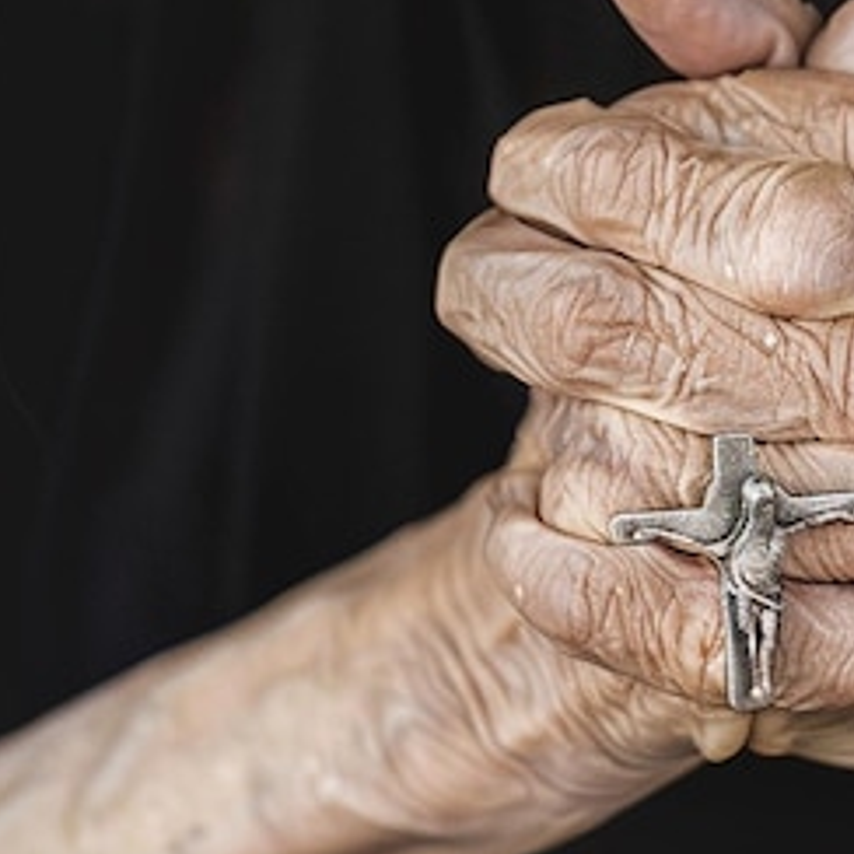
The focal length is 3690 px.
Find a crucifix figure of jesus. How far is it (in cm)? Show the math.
Pixel: (747, 554)
Edges: (743, 435), (747, 708)
Size in pixels = sqrt((747 - 743)^2 + (708 - 435)^2) = 273 px
Actual size: about 3.7 cm
Depth = focal length * actual size / size in pixels = 3690 * 3.7 / 273 = 50.0 cm
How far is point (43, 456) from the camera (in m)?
0.605
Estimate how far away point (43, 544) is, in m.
0.611
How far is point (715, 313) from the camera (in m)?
0.508
